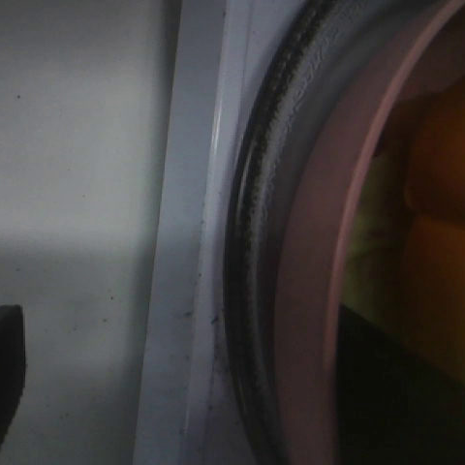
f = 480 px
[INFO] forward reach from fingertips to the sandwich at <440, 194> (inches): 0.7
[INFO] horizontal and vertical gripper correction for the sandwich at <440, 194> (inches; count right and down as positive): [2.8, -1.2]
